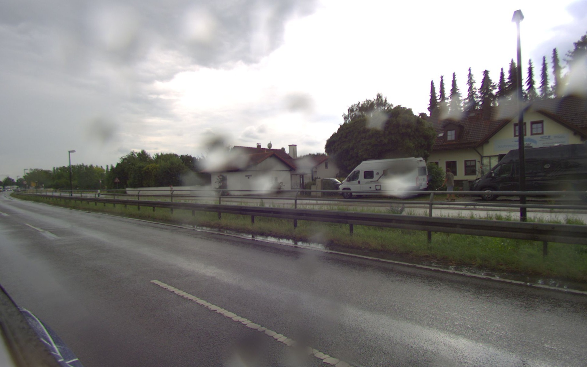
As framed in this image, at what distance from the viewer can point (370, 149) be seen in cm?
2295

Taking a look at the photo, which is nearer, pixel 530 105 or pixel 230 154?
pixel 530 105

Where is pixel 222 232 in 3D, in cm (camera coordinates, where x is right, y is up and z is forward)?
(-240, -175, 1096)

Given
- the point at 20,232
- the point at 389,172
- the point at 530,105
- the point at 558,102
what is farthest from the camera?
the point at 558,102

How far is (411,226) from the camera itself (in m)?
6.62

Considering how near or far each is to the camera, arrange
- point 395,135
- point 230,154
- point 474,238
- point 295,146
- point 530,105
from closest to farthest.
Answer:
point 474,238, point 395,135, point 530,105, point 230,154, point 295,146

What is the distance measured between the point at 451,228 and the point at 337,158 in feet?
67.5

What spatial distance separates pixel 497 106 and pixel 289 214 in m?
31.6

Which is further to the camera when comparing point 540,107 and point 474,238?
point 540,107

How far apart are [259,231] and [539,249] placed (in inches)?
263

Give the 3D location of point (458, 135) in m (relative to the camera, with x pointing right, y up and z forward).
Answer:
(16.49, 4.40, 29.69)

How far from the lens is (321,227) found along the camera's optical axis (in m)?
9.49

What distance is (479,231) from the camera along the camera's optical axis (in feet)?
18.9

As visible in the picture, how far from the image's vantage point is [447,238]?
6868 mm

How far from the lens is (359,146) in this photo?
948 inches

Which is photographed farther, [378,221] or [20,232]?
[20,232]

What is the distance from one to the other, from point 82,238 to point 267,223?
18.9ft

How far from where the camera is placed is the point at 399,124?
2282 centimetres

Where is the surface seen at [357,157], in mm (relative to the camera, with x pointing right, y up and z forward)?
(5437, 1893, 24237)

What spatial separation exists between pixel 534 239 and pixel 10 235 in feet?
45.2

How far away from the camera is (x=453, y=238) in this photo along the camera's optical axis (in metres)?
6.95

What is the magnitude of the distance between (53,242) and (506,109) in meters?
36.5

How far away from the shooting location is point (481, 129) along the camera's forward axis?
29.0 m
